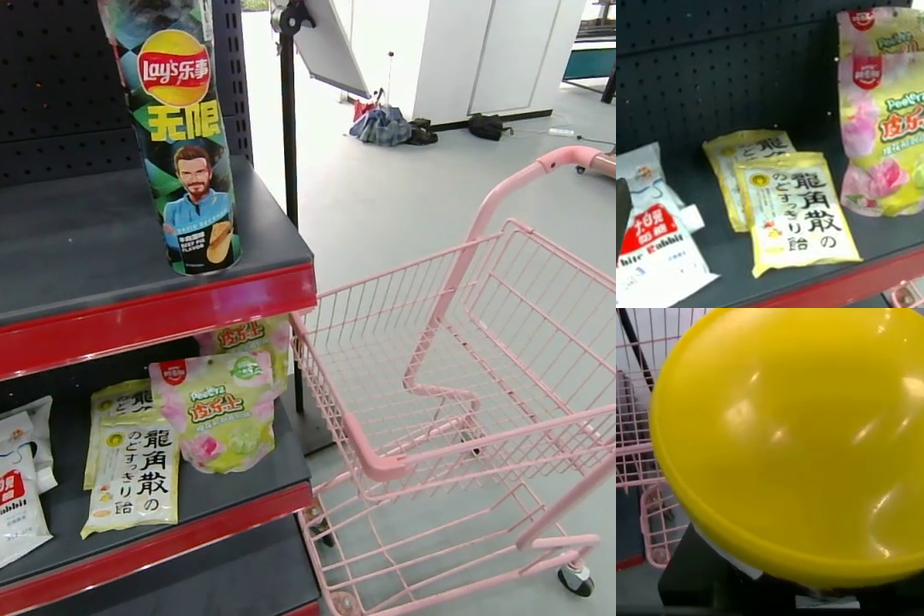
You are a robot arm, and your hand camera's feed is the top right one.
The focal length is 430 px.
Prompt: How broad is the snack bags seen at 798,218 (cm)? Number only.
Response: 12.1

